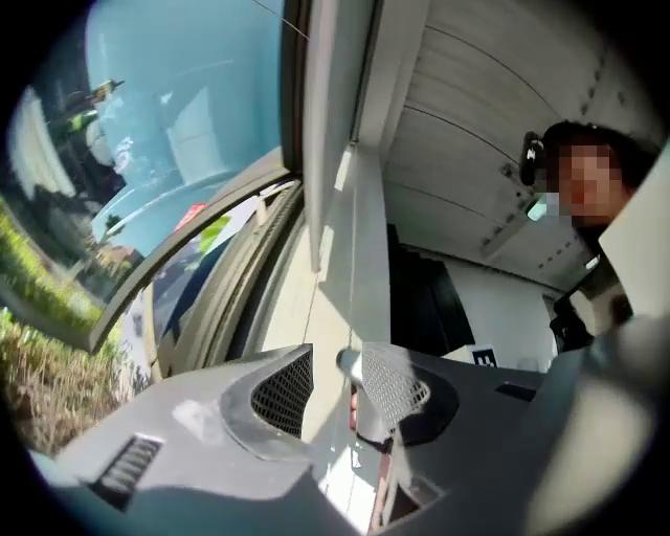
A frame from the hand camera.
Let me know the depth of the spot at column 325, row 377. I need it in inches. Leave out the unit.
9.4
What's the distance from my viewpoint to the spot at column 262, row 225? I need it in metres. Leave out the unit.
0.340
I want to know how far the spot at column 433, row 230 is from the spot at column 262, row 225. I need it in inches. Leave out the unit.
80.0
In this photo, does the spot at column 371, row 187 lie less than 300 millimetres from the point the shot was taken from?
No.
